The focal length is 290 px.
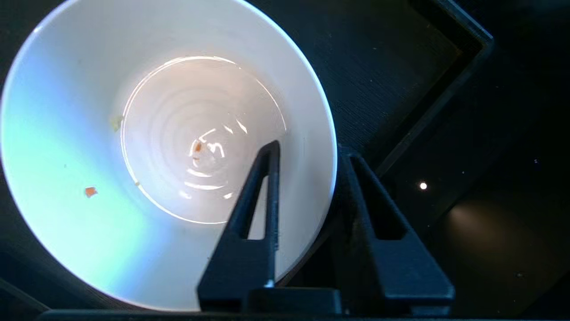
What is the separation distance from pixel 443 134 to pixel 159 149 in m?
0.155

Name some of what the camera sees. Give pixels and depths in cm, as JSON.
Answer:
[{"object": "dish", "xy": [156, 134], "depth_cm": 15.3}]

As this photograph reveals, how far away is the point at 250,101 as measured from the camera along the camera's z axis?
150 mm

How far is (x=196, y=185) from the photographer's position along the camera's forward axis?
16.4 cm

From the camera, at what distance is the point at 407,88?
0.147 metres

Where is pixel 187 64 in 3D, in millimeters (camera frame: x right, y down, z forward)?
(-50, -50, 144)

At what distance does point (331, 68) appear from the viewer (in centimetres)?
14.7

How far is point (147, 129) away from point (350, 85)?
0.357 ft

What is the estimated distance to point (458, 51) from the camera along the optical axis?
142 millimetres

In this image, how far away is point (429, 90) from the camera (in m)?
0.147

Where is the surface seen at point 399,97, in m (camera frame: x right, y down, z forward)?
(0.058, -0.034, 0.148)

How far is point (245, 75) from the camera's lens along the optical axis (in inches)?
5.64

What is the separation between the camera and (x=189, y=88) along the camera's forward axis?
0.491 ft

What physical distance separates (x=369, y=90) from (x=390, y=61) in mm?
17

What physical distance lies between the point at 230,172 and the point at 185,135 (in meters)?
0.032
